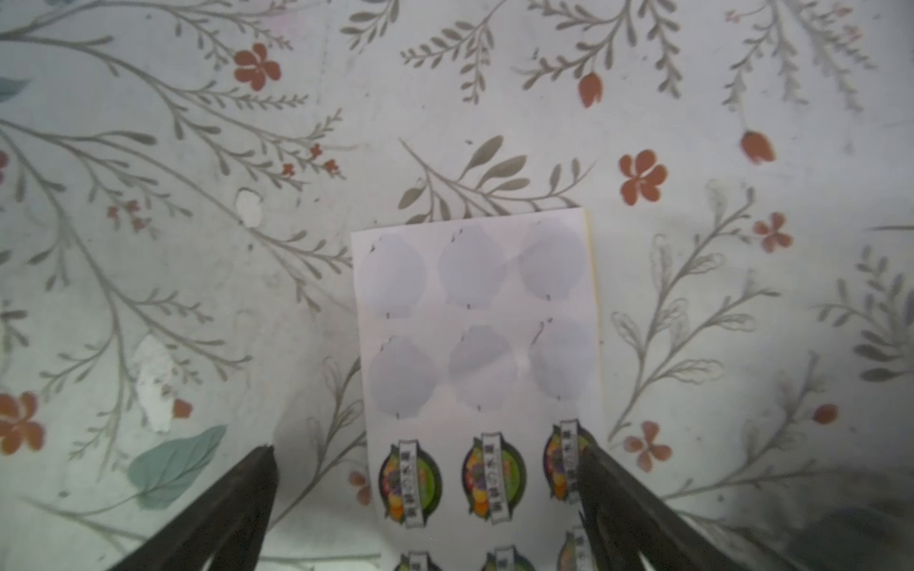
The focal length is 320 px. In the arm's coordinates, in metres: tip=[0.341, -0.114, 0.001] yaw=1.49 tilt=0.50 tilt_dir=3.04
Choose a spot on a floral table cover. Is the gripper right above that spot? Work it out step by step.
Floral table cover: pixel (214, 133)
Spot straight below the gripper: (435, 462)
Offset right in the picture ≈ -0.067 m
Offset up in the picture ≈ 0.093 m
Picture right, in the arm's axes = (cos(yaw), sin(yaw)) = (cos(1.49), sin(1.49)) = (0.081, 0.997)
Picture up, in the arm's axes = (-sin(yaw), cos(yaw)) = (-0.997, 0.081)
Move = offset right × picture right + offset up × picture up = -0.067 × (0.081, 0.997) + 0.093 × (-0.997, 0.081) = (-0.098, -0.059) m
New position = tip + move = (0.341, -0.114) + (-0.098, -0.059) = (0.243, -0.173) m
Distance to move = √((-0.098)² + (-0.059)²) = 0.114 m
Lined up (within 0.02 m)? 0.114 ≥ 0.02, so no
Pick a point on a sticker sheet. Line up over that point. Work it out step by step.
Sticker sheet: pixel (477, 294)
Spot straight below the gripper: (435, 462)
Offset right in the picture ≈ 0.012 m
Offset up in the picture ≈ 0.046 m
Picture right, in the arm's axes = (cos(yaw), sin(yaw)) = (cos(1.49), sin(1.49)) = (0.081, 0.997)
Picture up, in the arm's axes = (-sin(yaw), cos(yaw)) = (-0.997, 0.081)
Move = offset right × picture right + offset up × picture up = 0.012 × (0.081, 0.997) + 0.046 × (-0.997, 0.081) = (-0.045, 0.016) m
New position = tip + move = (0.341, -0.114) + (-0.045, 0.016) = (0.296, -0.098) m
Distance to move = √((-0.045)² + 0.016²) = 0.048 m
Already lined up (within 0.02 m)? 0.048 ≥ 0.02, so no
